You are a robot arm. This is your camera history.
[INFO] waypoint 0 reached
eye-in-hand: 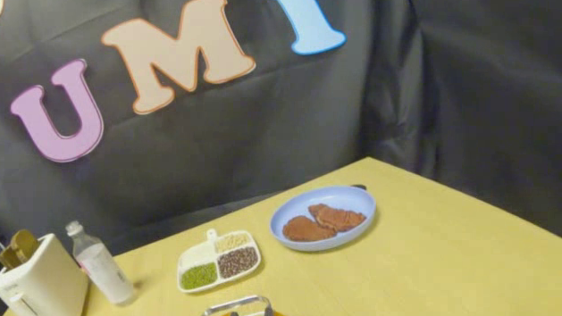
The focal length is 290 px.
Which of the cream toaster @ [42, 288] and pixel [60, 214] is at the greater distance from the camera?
pixel [60, 214]
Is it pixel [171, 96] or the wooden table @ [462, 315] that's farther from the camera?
pixel [171, 96]
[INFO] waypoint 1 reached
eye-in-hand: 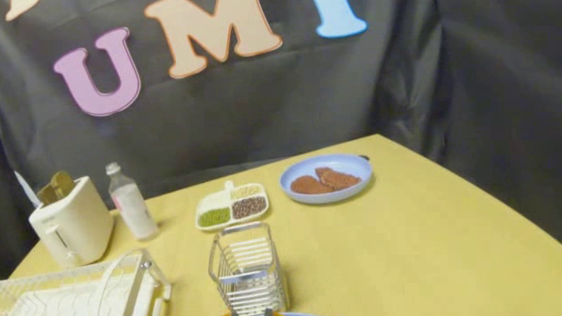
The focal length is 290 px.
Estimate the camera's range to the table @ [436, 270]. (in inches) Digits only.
13.0
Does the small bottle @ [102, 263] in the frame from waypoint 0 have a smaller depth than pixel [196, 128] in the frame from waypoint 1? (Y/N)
Y.
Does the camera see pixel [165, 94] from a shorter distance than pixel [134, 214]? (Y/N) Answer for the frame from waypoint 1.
N.
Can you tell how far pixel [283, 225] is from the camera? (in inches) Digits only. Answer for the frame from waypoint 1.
20.8
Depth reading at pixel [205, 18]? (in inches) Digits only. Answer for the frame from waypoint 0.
28.7
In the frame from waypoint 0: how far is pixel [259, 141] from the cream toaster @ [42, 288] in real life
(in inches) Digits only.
27.1
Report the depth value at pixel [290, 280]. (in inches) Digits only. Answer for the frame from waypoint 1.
15.1
